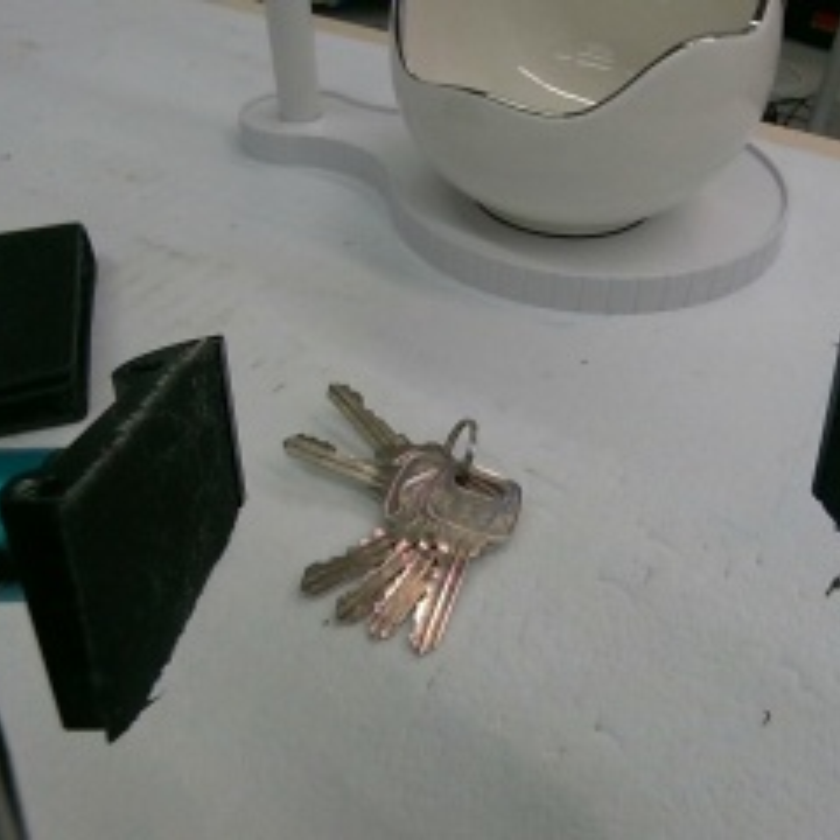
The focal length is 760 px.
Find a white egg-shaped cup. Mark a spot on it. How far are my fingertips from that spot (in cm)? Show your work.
Where the fingertips would meet: pixel (528, 463), depth ≈ 11.2 cm
White egg-shaped cup: pixel (575, 148), depth ≈ 23.5 cm
Forward = object depth - fingertip depth = 23.5 - 11.2 = 12.3 cm
Right of the fingertips ≈ 2.4 cm
Down from the fingertips ≈ -9.0 cm
Straight-line distance = √(forward² + right² + down²) = √(12.3² + 2.4² + (-9.0)²) = 15.4 cm
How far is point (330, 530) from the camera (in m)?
0.200
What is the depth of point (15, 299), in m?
0.241
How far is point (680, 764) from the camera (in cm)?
15.7
